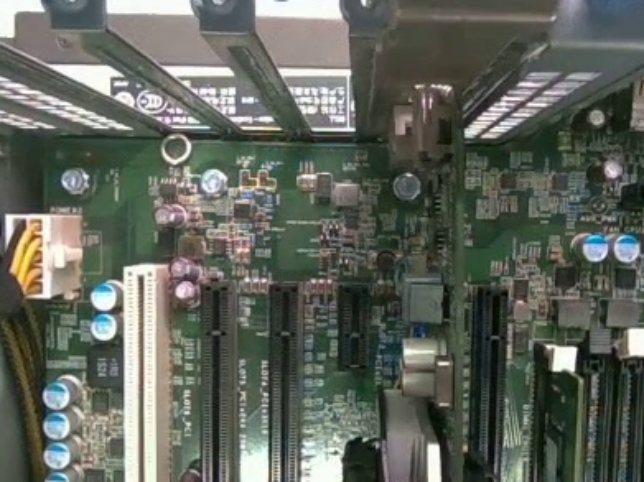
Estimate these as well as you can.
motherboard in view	yes
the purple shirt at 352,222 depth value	no purple shirt in view
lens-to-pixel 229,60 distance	0.109 m
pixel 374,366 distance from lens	0.198 m
